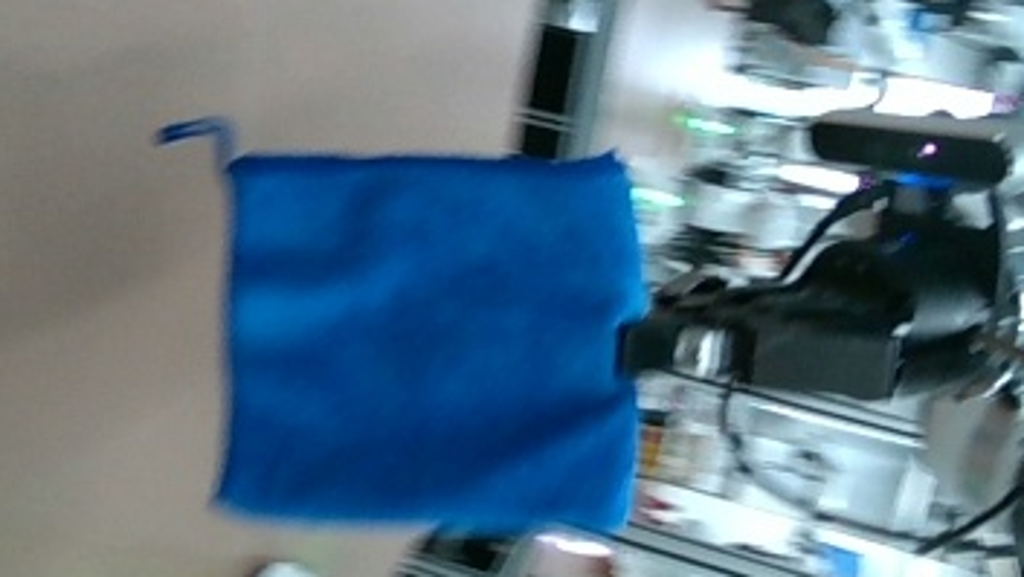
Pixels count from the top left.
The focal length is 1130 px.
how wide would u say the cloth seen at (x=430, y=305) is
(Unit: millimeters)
I'd say 152 millimeters.
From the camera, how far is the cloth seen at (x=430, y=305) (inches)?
About 18 inches.
